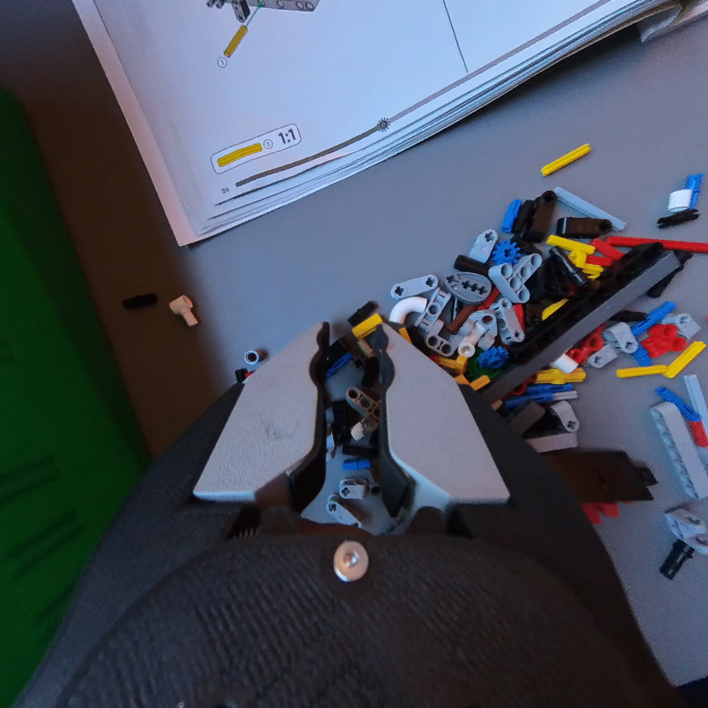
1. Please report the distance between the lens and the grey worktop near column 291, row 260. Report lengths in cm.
15.7cm
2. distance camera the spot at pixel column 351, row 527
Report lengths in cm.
16.8cm
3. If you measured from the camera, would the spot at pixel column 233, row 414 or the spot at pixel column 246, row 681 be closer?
the spot at pixel column 246, row 681
